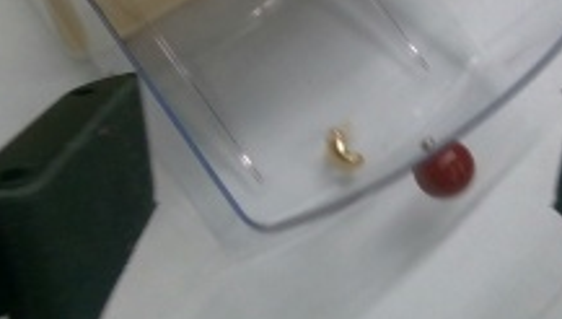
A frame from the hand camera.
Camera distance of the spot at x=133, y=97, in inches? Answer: 3.9 inches
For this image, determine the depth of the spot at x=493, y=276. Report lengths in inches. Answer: 6.9 inches
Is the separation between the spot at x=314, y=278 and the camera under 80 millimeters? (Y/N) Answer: N
